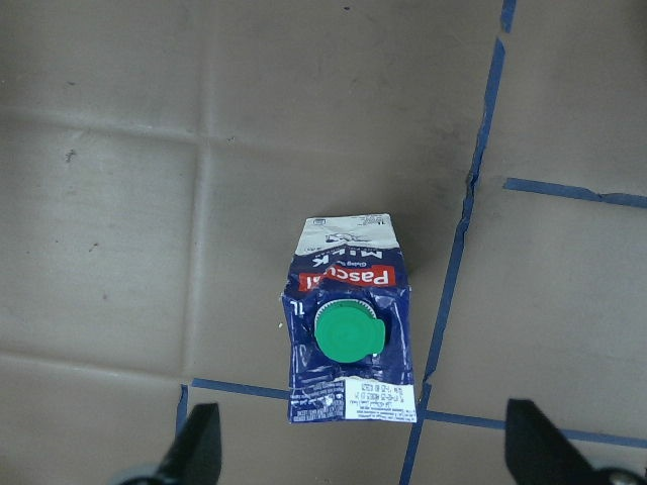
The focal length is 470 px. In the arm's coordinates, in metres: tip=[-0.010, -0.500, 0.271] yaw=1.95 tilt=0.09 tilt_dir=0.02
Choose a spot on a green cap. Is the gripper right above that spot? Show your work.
Green cap: at (349, 332)
Where the gripper would land: (353, 325)
Gap right in the image ~ -0.002 m
Gap up in the image ~ -0.003 m
Image right, in the arm's axes = (cos(yaw), sin(yaw)) = (cos(1.95), sin(1.95)) = (-0.370, 0.929)
Image up, in the arm's axes = (-sin(yaw), cos(yaw)) = (-0.929, -0.370)
Move = gap right * image right + gap up * image up = -0.002 * (-0.370, 0.929) + (-0.003) * (-0.929, -0.370) = (0.004, -0.001) m
Target = tip + move = (-0.010, -0.500) + (0.004, -0.001) = (-0.006, -0.501) m
Length of the move = sqrt(0.004**2 + (-0.001)**2) = 0.004 m
Lined up (within 0.02 m)? 0.004 < 0.02, so yes
